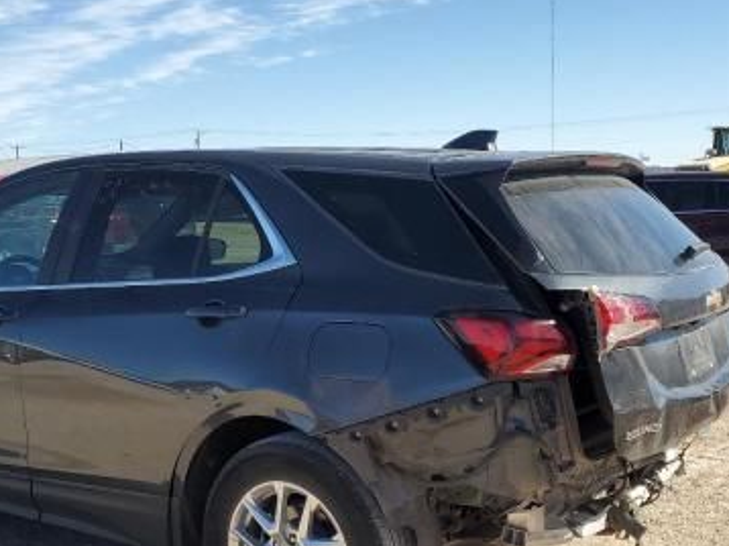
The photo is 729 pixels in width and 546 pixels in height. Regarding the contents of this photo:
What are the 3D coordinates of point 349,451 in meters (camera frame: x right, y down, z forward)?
(-0.05, 0.58, 3.72)

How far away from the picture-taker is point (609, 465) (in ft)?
12.6

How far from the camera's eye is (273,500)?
3927mm

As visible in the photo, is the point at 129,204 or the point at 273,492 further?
the point at 129,204

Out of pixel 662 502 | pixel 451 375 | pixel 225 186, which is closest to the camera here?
pixel 451 375

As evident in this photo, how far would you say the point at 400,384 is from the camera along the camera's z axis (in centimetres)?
363

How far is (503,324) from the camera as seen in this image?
3.57 metres

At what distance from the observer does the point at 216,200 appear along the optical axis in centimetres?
433

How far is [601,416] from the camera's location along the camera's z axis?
12.0ft

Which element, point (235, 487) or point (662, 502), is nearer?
point (235, 487)

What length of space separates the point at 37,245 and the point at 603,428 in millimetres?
2473

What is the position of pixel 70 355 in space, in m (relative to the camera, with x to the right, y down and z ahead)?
(-1.14, 0.32, 4.41)

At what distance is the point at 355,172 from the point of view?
13.3ft

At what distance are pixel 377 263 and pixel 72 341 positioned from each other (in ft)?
4.42

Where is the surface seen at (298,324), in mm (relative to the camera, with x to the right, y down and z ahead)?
(-222, 174, 3858)

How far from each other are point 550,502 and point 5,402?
7.51 feet

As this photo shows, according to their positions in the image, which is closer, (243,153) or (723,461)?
(243,153)

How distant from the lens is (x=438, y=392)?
11.8 feet

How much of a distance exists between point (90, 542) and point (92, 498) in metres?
0.93

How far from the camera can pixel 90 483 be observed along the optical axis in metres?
4.42

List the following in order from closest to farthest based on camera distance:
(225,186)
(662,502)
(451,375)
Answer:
(451,375)
(225,186)
(662,502)

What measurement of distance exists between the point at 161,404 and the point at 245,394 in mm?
408

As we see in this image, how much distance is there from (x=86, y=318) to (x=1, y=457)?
2.63 ft
